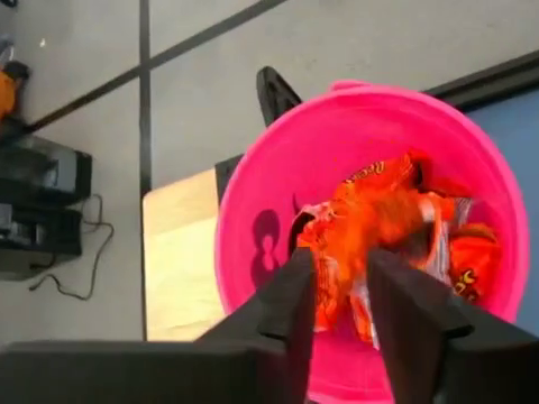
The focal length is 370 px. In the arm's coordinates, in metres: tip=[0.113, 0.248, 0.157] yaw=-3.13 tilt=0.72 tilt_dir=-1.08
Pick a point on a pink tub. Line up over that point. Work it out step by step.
Pink tub: at (279, 213)
Spot straight below the gripper: (406, 291)
Offset right in the picture ≈ -0.066 m
Offset up in the picture ≈ 0.047 m
Picture right, in the arm's axes = (cos(yaw), sin(yaw)) = (cos(-3.13), sin(-3.13)) = (-1.000, -0.012)
Picture up, in the arm's axes = (-sin(yaw), cos(yaw)) = (0.012, -1.000)
Move = offset right × picture right + offset up × picture up = -0.066 × (-1.000, -0.012) + 0.047 × (0.012, -1.000) = (0.067, -0.046) m
Target = tip + move = (0.113, 0.248) + (0.067, -0.046) = (0.180, 0.202) m
Length of the move = √(0.067² + (-0.046)²) = 0.081 m
Lined up before the move (within 0.02 m)? 0.081 ≥ 0.02, so no
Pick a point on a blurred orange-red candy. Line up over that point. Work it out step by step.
Blurred orange-red candy: at (385, 225)
Spot straight below the gripper: (406, 291)
Offset right in the picture ≈ 0.002 m
Offset up in the picture ≈ 0.029 m
Picture right, in the arm's axes = (cos(yaw), sin(yaw)) = (cos(-3.13), sin(-3.13)) = (-1.000, -0.012)
Picture up, in the arm's axes = (-sin(yaw), cos(yaw)) = (0.012, -1.000)
Move = offset right × picture right + offset up × picture up = 0.002 × (-1.000, -0.012) + 0.029 × (0.012, -1.000) = (-0.002, -0.029) m
Target = tip + move = (0.113, 0.248) + (-0.002, -0.029) = (0.111, 0.219) m
Length of the move = √((-0.002)² + (-0.029)²) = 0.029 m
Lined up before the move (within 0.02 m)? 0.029 ≥ 0.02, so no
